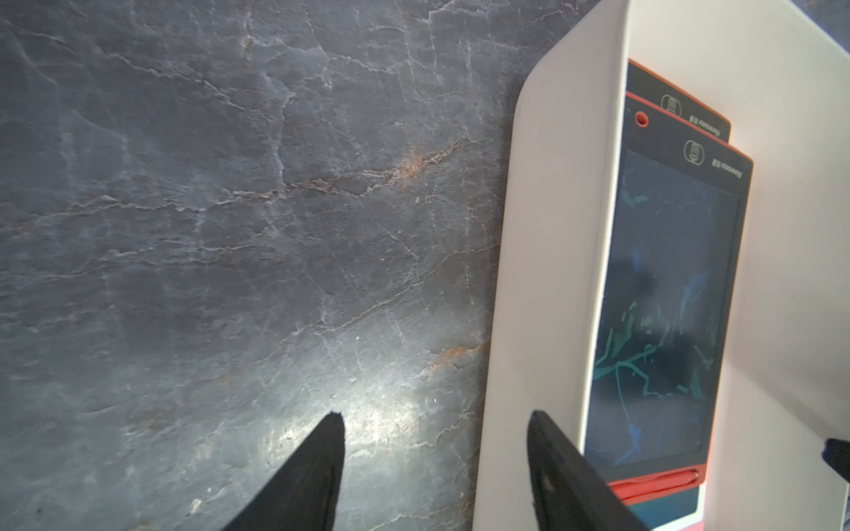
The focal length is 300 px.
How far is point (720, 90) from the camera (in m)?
0.20
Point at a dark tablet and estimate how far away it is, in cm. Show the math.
Location: (683, 186)
Edge pixels: (644, 500), (690, 124)
Size in the image = √((690 − 644)² + (500 − 124)²) = 379 px
Physical size ≈ 22.3 cm
Distance from the camera = focal length × physical size / size in the image = 300 × 22.3 / 379 = 17.7 cm
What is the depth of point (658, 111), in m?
0.17
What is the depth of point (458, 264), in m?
0.17
